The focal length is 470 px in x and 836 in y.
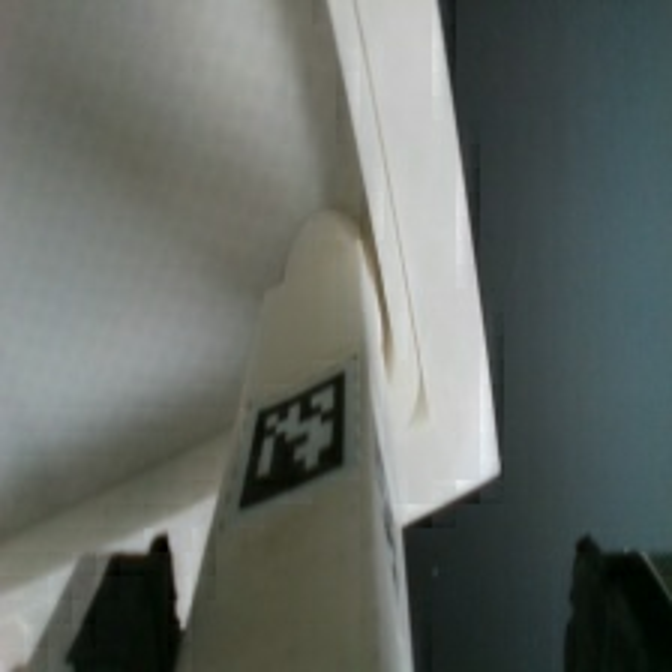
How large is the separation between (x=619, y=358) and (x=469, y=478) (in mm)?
73

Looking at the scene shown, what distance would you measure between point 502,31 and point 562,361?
0.077 metres

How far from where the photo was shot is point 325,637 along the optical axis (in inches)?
2.52

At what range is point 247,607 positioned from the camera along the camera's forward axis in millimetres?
72

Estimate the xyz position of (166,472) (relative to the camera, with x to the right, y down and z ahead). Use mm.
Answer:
(-67, 31, 183)

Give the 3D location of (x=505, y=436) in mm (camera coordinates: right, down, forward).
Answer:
(68, 24, 195)

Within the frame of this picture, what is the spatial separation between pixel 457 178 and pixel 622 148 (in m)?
0.073

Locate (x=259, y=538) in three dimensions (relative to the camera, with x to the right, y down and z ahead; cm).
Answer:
(-1.4, 2.0, 8.0)

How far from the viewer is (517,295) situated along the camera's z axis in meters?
0.181

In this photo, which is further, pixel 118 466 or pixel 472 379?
pixel 118 466

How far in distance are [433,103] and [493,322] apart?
6.7 cm

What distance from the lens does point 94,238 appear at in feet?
0.554

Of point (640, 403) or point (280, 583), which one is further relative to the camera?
point (640, 403)

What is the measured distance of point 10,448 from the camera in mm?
187

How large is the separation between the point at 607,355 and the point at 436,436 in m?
0.079

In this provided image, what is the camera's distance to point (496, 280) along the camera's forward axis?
0.589ft

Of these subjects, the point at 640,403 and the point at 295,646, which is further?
the point at 640,403

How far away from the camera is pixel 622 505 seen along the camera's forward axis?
0.203 metres

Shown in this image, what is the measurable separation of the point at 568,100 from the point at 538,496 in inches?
3.62

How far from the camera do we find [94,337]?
177 millimetres

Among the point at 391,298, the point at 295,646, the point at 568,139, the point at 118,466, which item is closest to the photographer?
the point at 295,646

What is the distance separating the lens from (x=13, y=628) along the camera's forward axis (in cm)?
17.5

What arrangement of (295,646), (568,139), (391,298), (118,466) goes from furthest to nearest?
1. (118,466)
2. (568,139)
3. (391,298)
4. (295,646)
